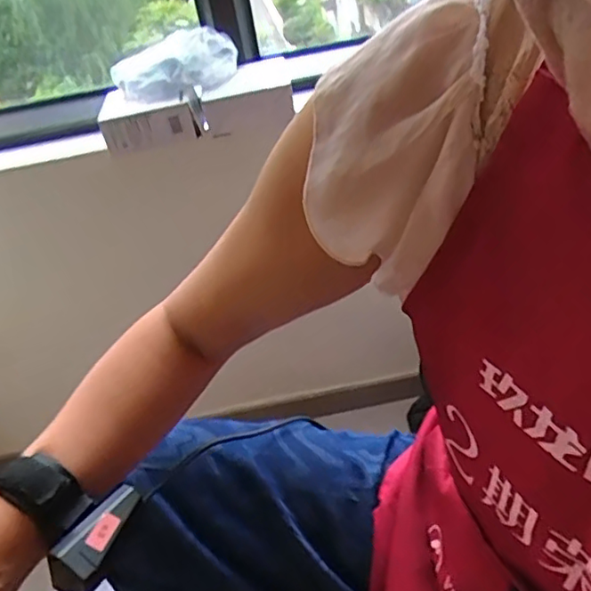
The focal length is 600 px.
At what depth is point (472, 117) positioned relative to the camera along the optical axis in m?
0.244

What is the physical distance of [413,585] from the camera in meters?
0.506

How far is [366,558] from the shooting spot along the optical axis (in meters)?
0.540

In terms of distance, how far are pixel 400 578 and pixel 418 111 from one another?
0.409m

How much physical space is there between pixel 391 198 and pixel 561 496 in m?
0.156

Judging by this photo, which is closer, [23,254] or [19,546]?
[19,546]

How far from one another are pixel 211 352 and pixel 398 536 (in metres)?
0.236

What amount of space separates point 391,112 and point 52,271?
39.18 inches

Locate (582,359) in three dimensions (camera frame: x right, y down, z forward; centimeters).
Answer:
(11.0, 2.4, 22.8)

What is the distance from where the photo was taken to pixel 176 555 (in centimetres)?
52.1

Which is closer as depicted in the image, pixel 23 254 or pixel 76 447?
pixel 76 447

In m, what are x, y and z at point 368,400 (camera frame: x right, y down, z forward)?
(0.145, 0.207, 1.181)

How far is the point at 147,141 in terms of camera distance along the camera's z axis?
81.9cm

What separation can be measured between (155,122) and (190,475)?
1.611 ft

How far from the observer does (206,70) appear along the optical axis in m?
0.854

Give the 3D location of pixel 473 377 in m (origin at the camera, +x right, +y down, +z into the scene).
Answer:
(0.088, 0.041, 0.294)

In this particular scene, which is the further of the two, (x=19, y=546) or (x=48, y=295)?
(x=48, y=295)

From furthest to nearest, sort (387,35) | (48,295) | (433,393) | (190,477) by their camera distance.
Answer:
(48,295), (190,477), (433,393), (387,35)

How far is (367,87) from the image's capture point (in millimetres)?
267

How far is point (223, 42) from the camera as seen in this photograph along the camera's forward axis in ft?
2.813

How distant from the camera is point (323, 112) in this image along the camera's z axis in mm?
289

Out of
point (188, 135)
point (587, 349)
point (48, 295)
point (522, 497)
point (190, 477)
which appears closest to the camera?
point (587, 349)

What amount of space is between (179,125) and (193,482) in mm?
490
